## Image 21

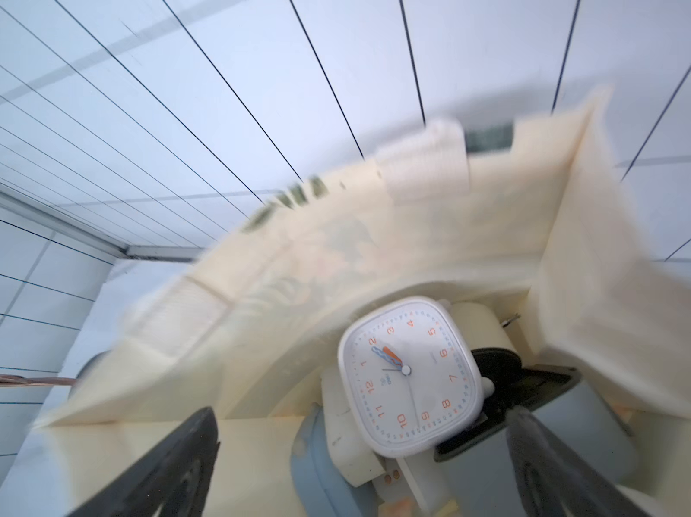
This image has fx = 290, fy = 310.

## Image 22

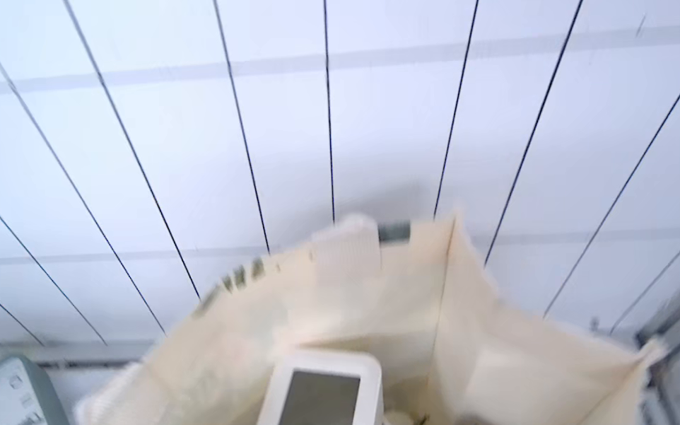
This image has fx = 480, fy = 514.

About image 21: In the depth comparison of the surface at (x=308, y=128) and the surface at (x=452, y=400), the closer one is the surface at (x=452, y=400).
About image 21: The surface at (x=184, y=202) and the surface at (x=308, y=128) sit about 10.3 inches from each other.
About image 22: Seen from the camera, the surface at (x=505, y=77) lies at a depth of 11.6 inches.
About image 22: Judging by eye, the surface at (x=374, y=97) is 11.8 inches from the camera.
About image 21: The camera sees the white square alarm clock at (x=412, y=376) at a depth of 7.1 inches.
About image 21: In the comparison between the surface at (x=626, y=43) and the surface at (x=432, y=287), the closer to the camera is the surface at (x=626, y=43).
